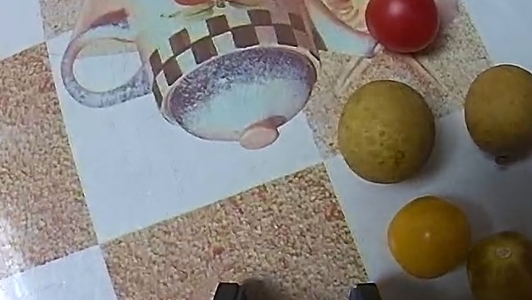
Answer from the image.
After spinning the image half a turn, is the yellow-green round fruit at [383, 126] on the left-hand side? Yes
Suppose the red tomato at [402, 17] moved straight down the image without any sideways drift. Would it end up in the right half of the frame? Yes
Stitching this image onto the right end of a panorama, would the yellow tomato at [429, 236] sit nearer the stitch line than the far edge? No
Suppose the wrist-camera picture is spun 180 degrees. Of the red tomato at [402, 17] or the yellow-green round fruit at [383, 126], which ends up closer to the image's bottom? The red tomato
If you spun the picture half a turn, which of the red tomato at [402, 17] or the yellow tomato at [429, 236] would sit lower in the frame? The red tomato
